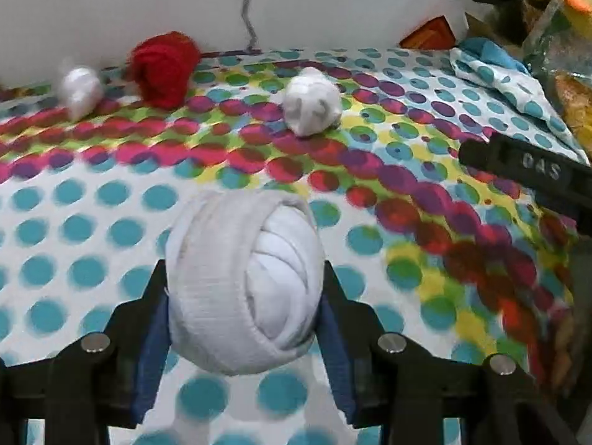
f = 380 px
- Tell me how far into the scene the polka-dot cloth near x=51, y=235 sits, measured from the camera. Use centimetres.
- 22.7 cm
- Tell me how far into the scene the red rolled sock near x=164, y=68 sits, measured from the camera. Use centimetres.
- 31.6 cm
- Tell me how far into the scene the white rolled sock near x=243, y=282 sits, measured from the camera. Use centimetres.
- 9.2 cm
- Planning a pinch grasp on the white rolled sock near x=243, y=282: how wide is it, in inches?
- 1.7 in
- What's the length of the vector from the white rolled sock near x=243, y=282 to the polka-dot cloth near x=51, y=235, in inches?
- 7.3 in
